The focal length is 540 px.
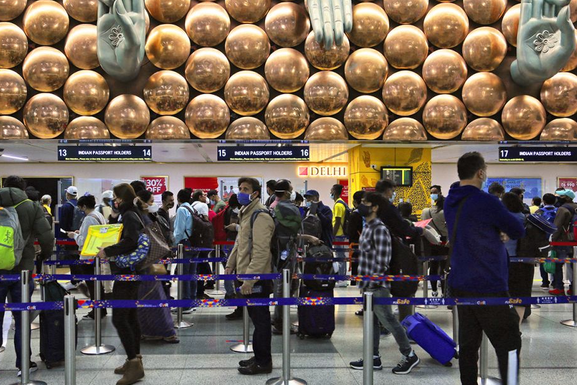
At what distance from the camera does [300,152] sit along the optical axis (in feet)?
30.1

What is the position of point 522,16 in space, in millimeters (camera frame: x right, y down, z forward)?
(3814, -2881, 9199)

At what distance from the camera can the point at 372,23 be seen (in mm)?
9322

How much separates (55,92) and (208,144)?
279 cm

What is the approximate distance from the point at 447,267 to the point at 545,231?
1475 mm

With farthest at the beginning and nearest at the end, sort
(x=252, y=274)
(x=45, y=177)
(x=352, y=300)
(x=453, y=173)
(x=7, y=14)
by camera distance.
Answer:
(x=453, y=173), (x=45, y=177), (x=7, y=14), (x=252, y=274), (x=352, y=300)

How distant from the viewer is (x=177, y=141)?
9100 mm

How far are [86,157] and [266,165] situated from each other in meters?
7.96

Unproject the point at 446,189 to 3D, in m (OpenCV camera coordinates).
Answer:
(5.25, -0.11, 18.60)

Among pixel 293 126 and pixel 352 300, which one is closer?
pixel 352 300

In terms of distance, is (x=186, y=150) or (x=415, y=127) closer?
(x=415, y=127)

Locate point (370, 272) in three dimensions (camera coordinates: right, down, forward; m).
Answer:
(0.76, 0.74, 5.09)

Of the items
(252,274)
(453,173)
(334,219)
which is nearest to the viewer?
(252,274)

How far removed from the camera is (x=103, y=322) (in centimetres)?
731

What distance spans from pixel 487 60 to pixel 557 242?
128 inches

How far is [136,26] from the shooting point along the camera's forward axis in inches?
327

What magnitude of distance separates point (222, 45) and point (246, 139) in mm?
1751

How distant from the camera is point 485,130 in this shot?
956 cm

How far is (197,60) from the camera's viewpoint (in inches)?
358

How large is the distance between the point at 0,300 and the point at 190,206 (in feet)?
12.0

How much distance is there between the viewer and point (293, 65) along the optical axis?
919 centimetres

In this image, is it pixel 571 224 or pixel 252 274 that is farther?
pixel 571 224

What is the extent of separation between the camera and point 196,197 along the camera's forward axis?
8.81 meters
